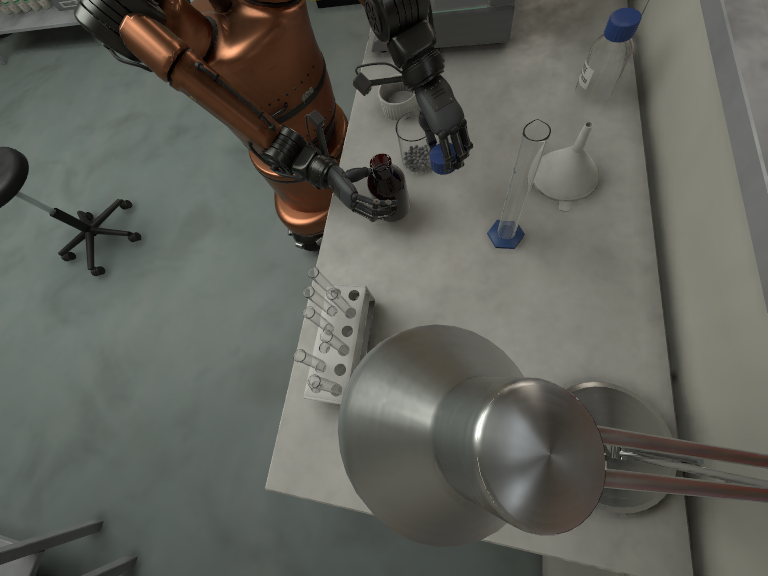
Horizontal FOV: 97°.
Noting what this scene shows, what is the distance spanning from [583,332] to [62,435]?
2164 millimetres

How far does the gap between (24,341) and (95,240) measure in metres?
0.628

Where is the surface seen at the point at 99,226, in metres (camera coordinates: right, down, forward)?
(-1.666, -0.360, 1.985)

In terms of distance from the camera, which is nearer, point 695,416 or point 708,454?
point 708,454

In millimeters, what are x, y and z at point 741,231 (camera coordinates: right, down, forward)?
(431, -68, 409)

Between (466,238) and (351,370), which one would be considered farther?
(466,238)

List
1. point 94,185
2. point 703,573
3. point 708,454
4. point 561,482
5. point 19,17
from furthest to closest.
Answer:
point 19,17 → point 94,185 → point 703,573 → point 708,454 → point 561,482

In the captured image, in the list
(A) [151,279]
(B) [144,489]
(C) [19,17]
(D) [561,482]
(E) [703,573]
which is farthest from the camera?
(C) [19,17]

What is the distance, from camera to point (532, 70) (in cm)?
74.3

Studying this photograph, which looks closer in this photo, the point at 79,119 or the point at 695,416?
the point at 695,416

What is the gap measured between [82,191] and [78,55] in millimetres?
1450

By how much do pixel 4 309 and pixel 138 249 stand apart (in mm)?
843

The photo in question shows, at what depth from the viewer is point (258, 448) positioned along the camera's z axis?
138.3 cm

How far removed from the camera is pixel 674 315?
0.524 metres

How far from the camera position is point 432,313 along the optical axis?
0.600m

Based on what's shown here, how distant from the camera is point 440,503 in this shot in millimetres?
160

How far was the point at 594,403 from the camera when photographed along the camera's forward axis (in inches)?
19.30

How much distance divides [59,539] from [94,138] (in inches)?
91.06

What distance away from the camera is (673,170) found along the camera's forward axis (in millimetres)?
556

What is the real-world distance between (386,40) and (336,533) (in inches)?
57.44

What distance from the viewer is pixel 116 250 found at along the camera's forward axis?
189.6 centimetres

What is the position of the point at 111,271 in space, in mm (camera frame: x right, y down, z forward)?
(-1487, -90, 1850)

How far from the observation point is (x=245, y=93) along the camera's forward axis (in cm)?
89.1
